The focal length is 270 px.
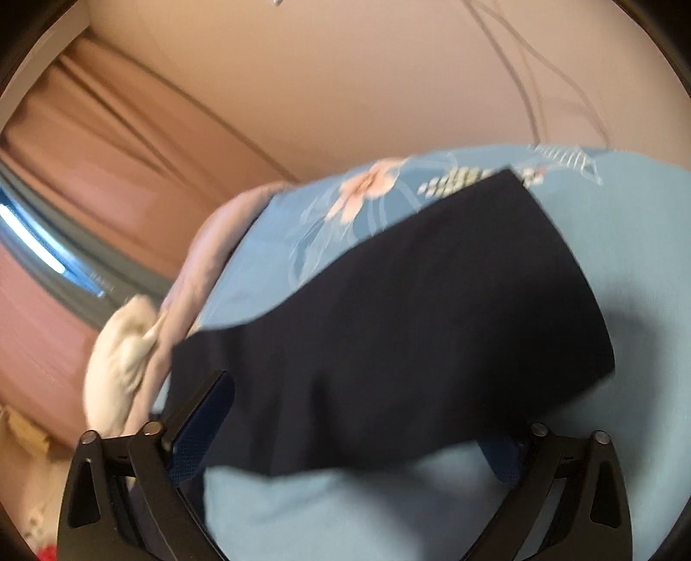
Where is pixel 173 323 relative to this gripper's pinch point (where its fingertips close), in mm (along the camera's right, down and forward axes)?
(-407, 34, 411)

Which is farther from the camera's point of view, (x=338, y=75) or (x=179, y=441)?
(x=338, y=75)

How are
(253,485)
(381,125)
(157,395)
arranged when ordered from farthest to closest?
(381,125), (157,395), (253,485)

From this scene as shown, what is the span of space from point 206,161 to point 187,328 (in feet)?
3.406

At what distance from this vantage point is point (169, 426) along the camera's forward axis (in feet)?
0.215

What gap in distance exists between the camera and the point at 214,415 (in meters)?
0.086

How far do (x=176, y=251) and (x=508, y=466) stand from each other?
143.8cm

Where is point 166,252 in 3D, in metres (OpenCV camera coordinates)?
(-0.889, -0.207, 1.106)

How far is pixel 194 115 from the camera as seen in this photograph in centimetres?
99.7

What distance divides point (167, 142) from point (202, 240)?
0.924m

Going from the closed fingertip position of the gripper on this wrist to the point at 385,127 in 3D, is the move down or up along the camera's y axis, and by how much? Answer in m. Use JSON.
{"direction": "up", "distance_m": 0.566}

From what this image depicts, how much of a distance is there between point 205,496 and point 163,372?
503 millimetres

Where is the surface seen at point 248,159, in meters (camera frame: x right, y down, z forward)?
(-0.513, -0.719, 1.239)

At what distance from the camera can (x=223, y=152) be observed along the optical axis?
1160 millimetres

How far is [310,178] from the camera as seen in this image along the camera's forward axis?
1214 mm

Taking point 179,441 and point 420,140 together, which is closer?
point 179,441

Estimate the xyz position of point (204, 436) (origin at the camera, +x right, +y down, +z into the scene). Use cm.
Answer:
(-5.0, 5.1, 7.6)

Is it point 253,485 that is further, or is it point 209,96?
point 209,96

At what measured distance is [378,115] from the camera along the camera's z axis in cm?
69.1

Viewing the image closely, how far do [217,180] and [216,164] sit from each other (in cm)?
8.9

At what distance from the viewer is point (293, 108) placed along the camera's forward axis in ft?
2.679

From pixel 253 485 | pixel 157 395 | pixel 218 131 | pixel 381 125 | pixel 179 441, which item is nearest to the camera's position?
pixel 179 441

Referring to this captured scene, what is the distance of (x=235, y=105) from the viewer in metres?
0.897

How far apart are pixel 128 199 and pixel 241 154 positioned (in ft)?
2.164

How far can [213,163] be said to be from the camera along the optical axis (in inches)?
45.66

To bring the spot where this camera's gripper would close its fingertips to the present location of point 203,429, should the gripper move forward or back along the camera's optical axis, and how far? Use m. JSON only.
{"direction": "back", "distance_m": 0.052}

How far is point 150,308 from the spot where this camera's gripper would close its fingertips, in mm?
753
